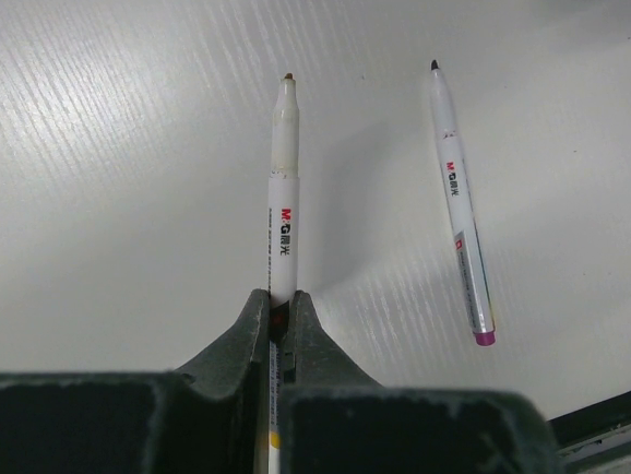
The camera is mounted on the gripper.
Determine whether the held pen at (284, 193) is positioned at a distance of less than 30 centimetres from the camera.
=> Yes.
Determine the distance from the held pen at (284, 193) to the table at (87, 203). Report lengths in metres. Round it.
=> Around 0.11 metres.
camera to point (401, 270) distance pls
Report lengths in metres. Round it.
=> Around 0.20 metres.
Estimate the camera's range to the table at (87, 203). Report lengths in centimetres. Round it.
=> Around 19 centimetres.
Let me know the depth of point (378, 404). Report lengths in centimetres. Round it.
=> Around 3 centimetres.
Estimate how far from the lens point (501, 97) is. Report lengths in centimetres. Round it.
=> Around 19 centimetres.
